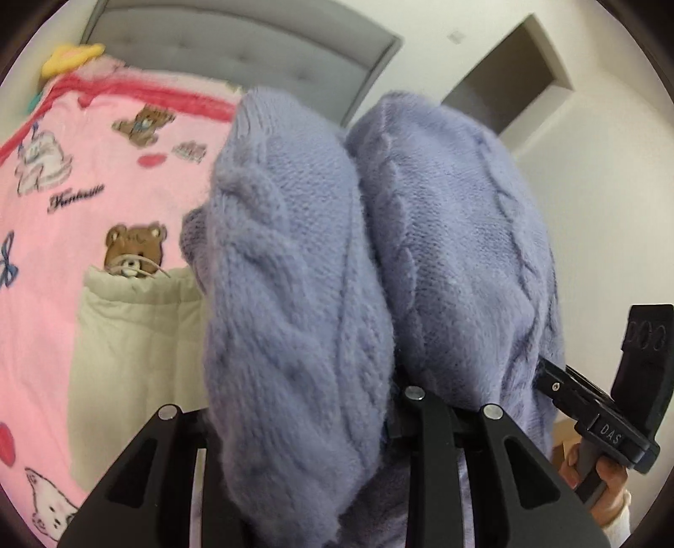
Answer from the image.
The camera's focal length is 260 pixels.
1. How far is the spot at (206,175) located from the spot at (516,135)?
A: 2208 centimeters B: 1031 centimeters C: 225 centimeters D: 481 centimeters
C
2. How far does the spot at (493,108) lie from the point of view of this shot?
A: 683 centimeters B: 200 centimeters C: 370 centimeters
B
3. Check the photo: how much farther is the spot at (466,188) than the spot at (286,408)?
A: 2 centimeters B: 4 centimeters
B
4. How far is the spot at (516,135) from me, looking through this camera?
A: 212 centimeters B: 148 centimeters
B
